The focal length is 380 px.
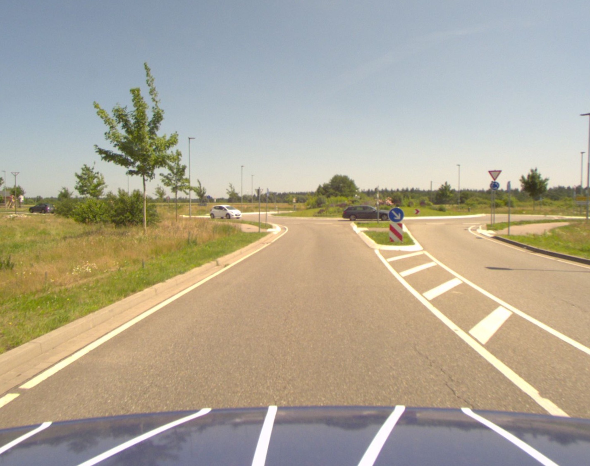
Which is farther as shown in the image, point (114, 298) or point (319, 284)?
point (319, 284)

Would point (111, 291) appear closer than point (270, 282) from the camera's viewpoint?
Yes

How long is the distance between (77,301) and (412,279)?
7106 millimetres

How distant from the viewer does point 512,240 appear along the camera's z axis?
18304mm

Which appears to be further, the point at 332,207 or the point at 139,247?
the point at 332,207

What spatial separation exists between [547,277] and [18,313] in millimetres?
11588

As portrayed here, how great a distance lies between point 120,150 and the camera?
1429 cm

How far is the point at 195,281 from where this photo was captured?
360 inches

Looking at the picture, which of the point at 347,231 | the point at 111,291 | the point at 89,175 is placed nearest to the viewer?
the point at 111,291

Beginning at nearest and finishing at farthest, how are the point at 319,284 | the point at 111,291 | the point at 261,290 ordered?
the point at 111,291
the point at 261,290
the point at 319,284

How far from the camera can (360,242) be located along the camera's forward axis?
17.9 meters

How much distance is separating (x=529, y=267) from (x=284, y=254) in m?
7.81

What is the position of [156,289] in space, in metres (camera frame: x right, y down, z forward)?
(-2.84, 1.14, 7.51)

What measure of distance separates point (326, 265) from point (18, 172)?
43041mm

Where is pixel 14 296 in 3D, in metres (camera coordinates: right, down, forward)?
(-4.91, 1.09, 6.30)

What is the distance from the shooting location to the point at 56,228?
76.6 ft

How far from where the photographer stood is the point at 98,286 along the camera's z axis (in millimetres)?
7563

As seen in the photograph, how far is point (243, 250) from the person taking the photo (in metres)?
14.8

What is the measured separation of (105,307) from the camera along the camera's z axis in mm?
6062

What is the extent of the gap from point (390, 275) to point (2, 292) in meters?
8.05

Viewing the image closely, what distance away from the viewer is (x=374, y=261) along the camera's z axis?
12138 mm

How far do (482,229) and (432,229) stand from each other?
2.97 meters

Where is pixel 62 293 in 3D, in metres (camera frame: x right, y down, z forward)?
(-4.49, 1.17, 7.00)
